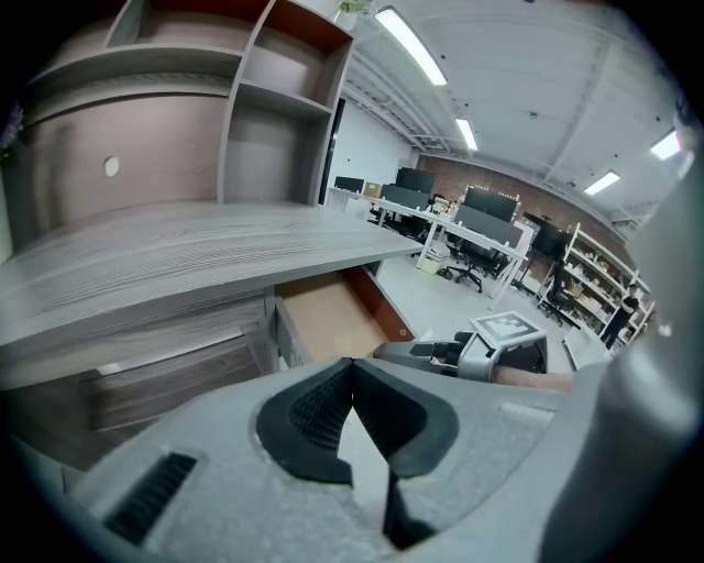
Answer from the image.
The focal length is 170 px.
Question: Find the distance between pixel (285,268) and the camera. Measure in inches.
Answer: 5.0 in.

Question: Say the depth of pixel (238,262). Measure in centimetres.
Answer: 11.8 cm.

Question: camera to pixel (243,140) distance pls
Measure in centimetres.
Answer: 32.0 cm.

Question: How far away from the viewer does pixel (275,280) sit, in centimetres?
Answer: 12.1 cm.

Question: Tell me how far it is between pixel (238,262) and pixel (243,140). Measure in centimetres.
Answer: 46.0 cm.

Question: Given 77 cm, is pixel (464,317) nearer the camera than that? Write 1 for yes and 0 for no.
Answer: 0

